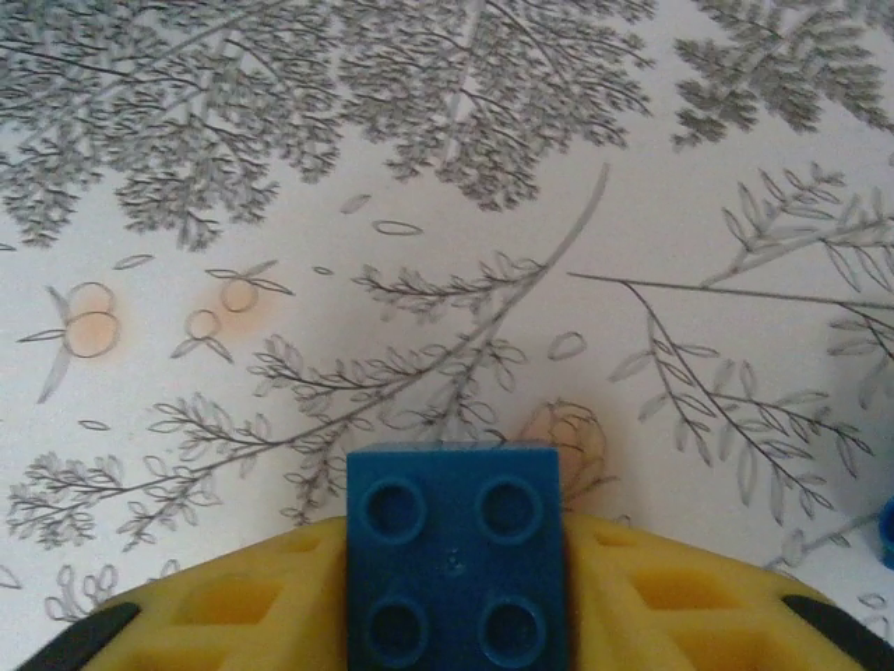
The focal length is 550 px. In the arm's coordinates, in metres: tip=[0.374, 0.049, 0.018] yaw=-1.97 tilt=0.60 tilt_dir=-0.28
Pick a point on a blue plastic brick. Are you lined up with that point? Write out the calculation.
Blue plastic brick: at (457, 555)
Where the gripper would land if lowered vertically: (458, 543)
Gap right in the picture ≈ 0.001 m
Gap up in the picture ≈ 0.001 m
Picture right, in the arm's axes = (cos(yaw), sin(yaw)) = (cos(-1.97), sin(-1.97)) = (-0.389, -0.921)
Picture up, in the arm's axes = (-sin(yaw), cos(yaw)) = (0.921, -0.389)
Move = gap right * picture right + gap up * picture up = 0.001 * (-0.389, -0.921) + 0.001 * (0.921, -0.389) = (0.001, -0.001) m
New position = tip + move = (0.374, 0.049) + (0.001, -0.001) = (0.375, 0.048) m
Distance to move = sqrt(0.001^2 + (-0.001)^2) = 0.001 m
Lined up (within 0.02 m)? 0.001 < 0.02, so yes
